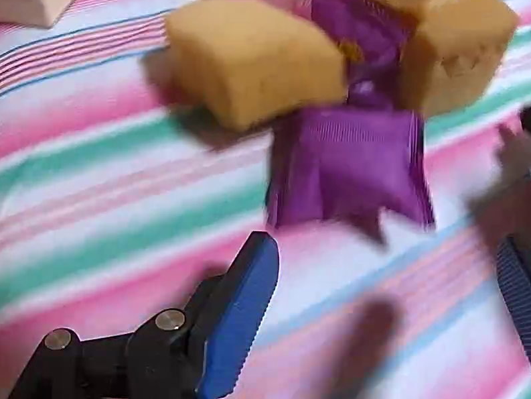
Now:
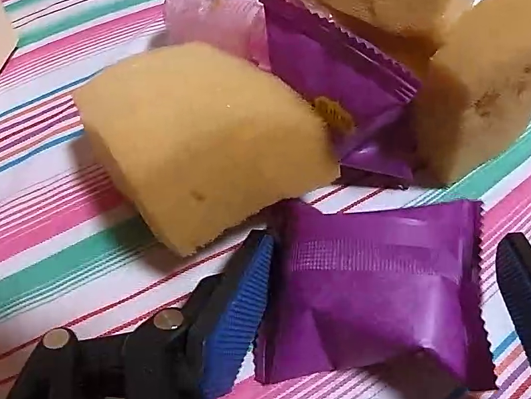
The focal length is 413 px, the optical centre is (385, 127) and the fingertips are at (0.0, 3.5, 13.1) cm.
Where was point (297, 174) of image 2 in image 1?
[323, 85]
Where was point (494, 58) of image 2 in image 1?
[458, 35]
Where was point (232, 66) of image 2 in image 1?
[287, 14]
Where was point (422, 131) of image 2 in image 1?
[403, 82]
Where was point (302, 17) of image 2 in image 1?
out of view
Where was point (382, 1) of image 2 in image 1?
out of view
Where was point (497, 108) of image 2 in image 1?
[457, 69]
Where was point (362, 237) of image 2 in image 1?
[356, 123]
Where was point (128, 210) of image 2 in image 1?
[191, 105]
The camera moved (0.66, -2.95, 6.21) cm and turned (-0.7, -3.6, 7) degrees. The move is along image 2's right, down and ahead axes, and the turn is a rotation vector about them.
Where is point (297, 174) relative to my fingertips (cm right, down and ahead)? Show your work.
Same point in image 1: (323, 85)
Lens distortion: small
Without the rotation = (323, 85) rotated by (0.7, 3.6, -7) degrees = (344, 86)
Shift in y = 86 − 174 = -88 px
Pixels from centre = 86 − 127 = -41 px
Depth = (focal length × move down − pixels from centre × move ahead) ÷ shift = (413 × (-2.95) − (-41) × 6.21) ÷ (-88) = (-1218.35 − (-254.61)) ÷ (-88) = -963.74 ÷ (-88) = 11.0 cm
Right of the camera = (x − centre x) × depth ÷ focal length = (297 − 385) × 11.0 ÷ 413 = -2.3 cm
Down from the camera = (y − centre y) × depth ÷ focal length = (174 − 127) × 11.0 ÷ 413 = 1.3 cm
From the fingertips = (right, down, depth) − fingertips = (-2.3, 1.3, 11.0) − (0.0, 3.5, 13.1) = (-2.3, -2.2, -2.1) cm
Between the fingers? no
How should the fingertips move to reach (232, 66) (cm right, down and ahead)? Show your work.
Same point in image 1: (287, 14)
Lens distortion: small
Without the rotation = (287, 14) rotated by (0.7, 3.6, -7) degrees = (301, 21)
Shift in x = 301 − 232 = 69 px
Pixels from centre = 301 − 385 = -84 px
Depth = (focal length × move right − pixels from centre × move ahead) ÷ shift = (413 × 0.66 − (-84) × 6.21) ÷ 69 = (272.58 − (-521.64)) ÷ 69 = 794.22 ÷ 69 = 11.5 cm
Right of the camera ≈ -4.5 cm
Down from the camera ≈ -1.8 cm
From the fingertips = (right, down, depth) − fingertips = (-4.5, -1.8, 11.5) − (0.0, 3.5, 13.1) = (-4.5, -5.3, -1.6) cm
Between the fingers? no
